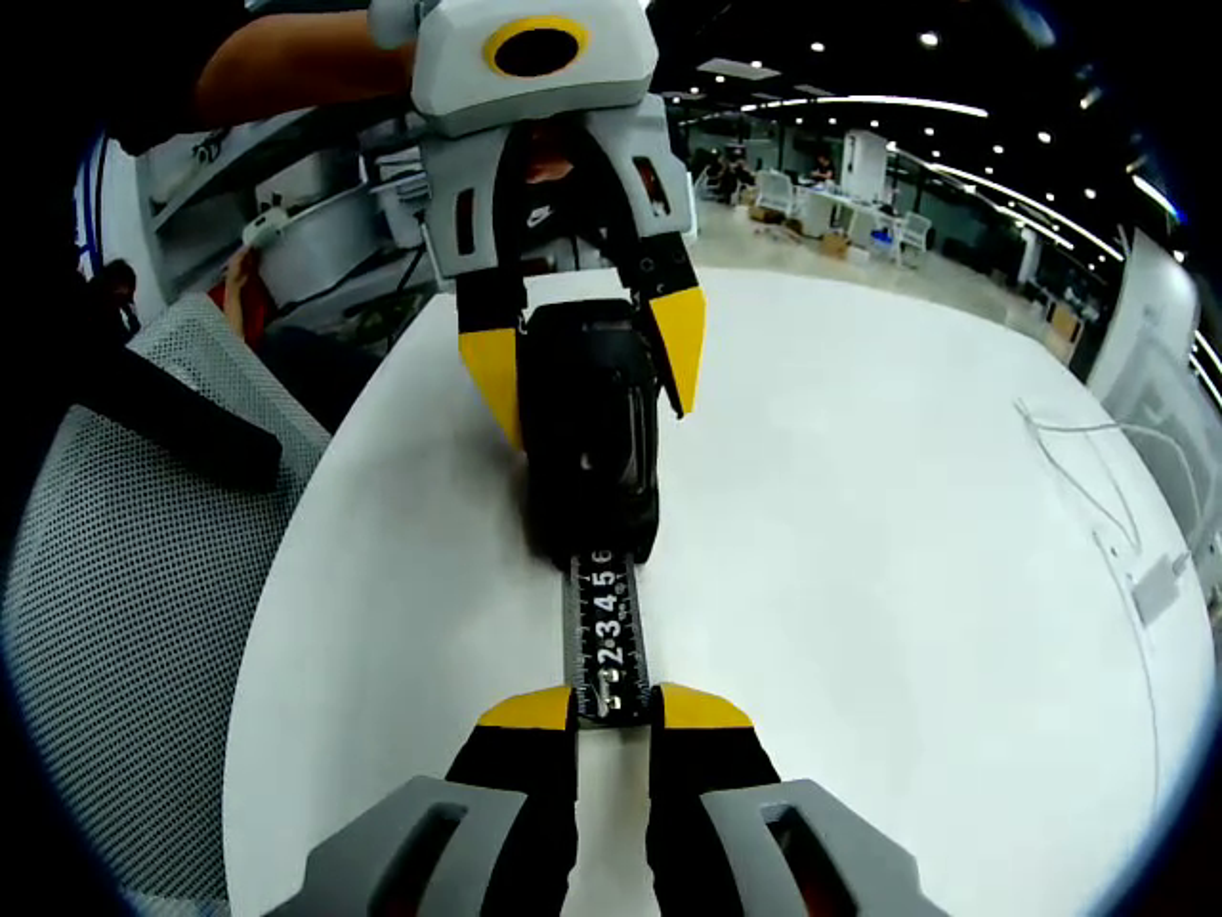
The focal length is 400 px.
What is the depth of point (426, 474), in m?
0.197
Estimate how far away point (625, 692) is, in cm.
11.3
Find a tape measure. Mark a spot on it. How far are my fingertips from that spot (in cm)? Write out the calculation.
Where the fingertips would meet: at (628, 672), depth: about 12.5 cm
Tape measure: at (604, 667), depth: about 11.9 cm
Forward = object depth - fingertip depth = 11.9 - 12.5 = -0.6 cm
Right of the fingertips: about -0.8 cm
Down from the fingertips: about -0.5 cm
Total distance = sqrt(forward^2 + right^2 + down^2) = sqrt((-0.6)^2 + (-0.8)^2 + (-0.5)^2) = 1.1 cm
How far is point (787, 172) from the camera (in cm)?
350.8
